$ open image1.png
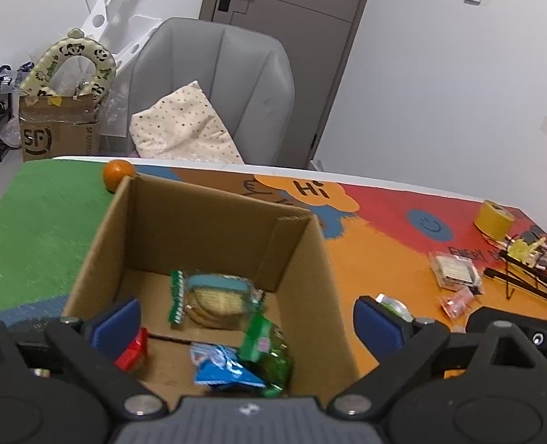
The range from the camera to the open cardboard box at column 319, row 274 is 25.6 centimetres.
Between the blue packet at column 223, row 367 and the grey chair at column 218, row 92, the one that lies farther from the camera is the grey chair.
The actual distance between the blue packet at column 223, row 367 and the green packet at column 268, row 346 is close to 3.5 centimetres.
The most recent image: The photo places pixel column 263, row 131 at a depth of 101.8 centimetres.
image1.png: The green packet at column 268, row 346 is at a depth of 23.6 centimetres.
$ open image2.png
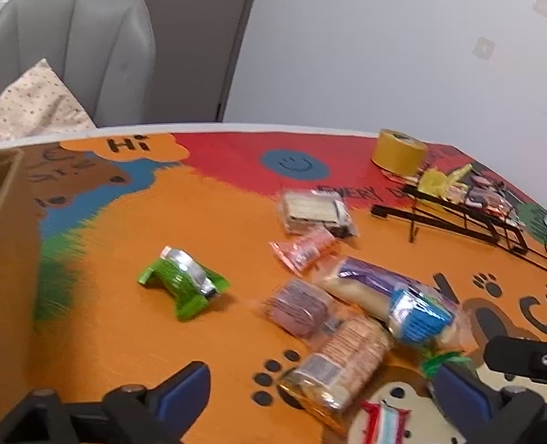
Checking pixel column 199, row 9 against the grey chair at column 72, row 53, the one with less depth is the grey chair at column 72, row 53.
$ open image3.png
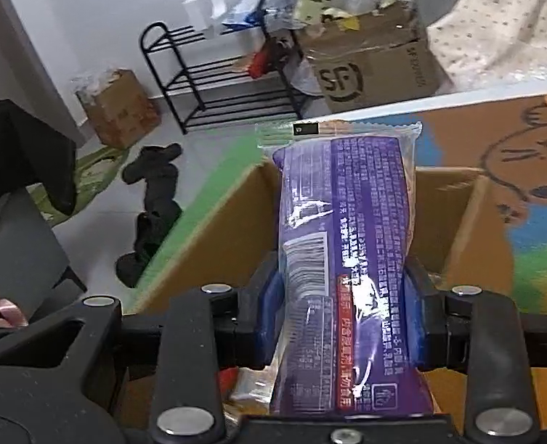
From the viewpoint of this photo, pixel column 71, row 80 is 275.1 centimetres away.
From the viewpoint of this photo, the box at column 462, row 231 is 24.3 centimetres away.
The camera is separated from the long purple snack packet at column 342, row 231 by 13.9 centimetres.
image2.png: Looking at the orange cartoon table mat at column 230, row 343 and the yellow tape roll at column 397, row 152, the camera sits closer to the orange cartoon table mat.
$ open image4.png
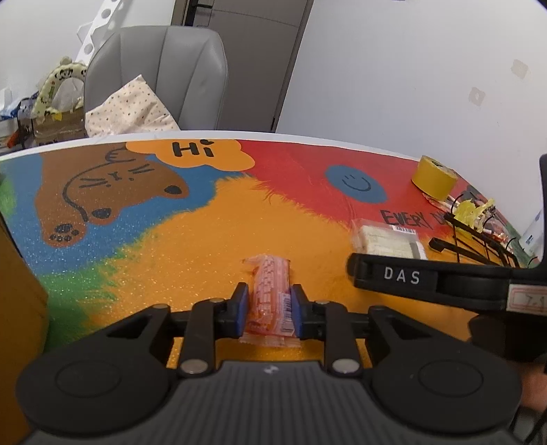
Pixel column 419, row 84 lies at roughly 77.3 centimetres from the camera.
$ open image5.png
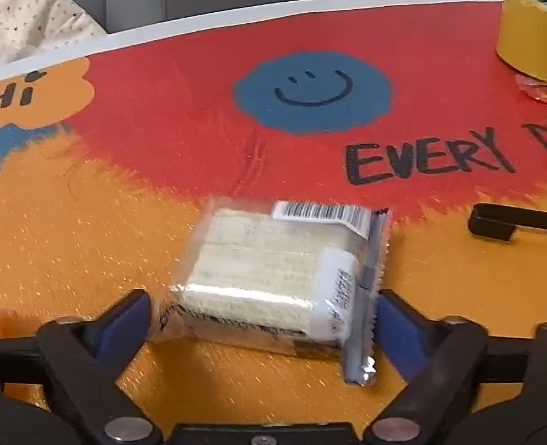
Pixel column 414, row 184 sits 21.2 centimetres from the camera.
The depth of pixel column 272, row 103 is 26.0 centimetres.
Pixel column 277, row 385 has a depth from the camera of 15.1 centimetres.
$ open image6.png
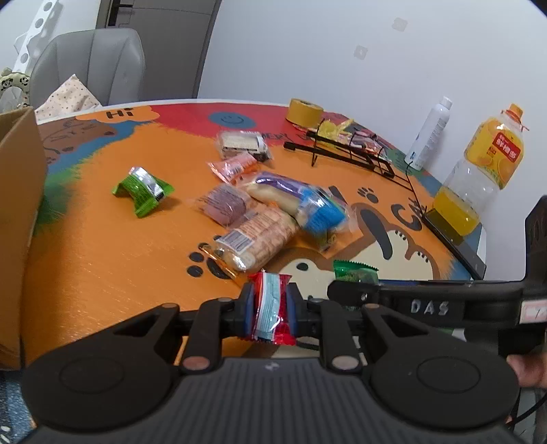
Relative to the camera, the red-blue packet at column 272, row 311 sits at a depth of 13.2 centimetres.
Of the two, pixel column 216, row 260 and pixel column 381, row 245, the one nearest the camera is pixel column 216, row 260.
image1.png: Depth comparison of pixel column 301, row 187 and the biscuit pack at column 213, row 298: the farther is pixel column 301, row 187.
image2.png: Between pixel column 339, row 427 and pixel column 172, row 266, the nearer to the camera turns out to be pixel column 339, row 427.
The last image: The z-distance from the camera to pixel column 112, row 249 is 18.8 centimetres.
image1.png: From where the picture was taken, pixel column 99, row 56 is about 126.8 centimetres away.
